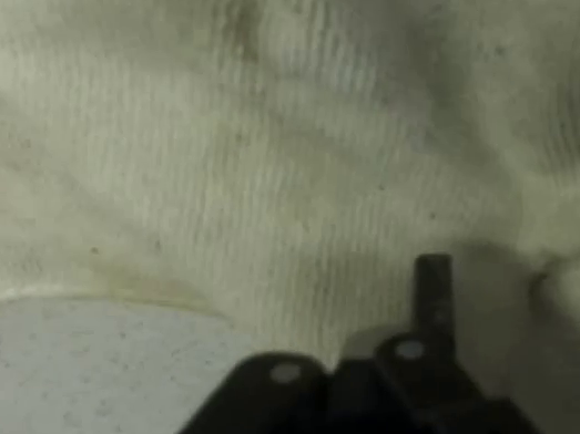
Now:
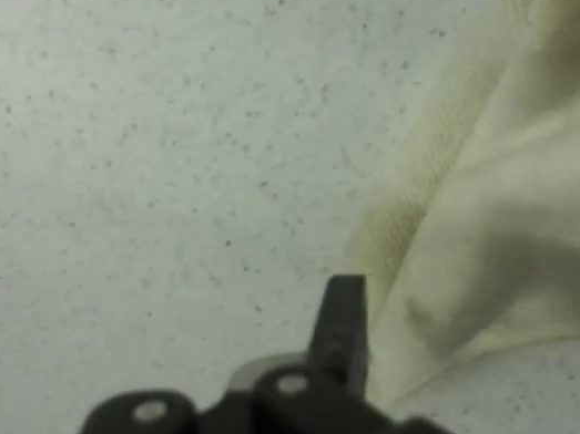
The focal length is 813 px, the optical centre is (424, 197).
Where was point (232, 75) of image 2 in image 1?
out of view
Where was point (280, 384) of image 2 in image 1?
on the gripper
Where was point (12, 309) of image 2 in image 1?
out of view
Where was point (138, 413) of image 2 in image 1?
on the gripper
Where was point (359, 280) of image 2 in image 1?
on the gripper
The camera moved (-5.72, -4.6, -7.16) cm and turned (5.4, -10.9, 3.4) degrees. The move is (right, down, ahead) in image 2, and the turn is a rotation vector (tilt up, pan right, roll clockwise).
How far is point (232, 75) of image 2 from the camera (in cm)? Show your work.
In image 1: out of view, so can't triangulate
Depth ≈ 23.8 cm
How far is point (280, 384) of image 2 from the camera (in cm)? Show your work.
In image 1: it moves with the camera, so can't triangulate
Depth ≈ 11.5 cm
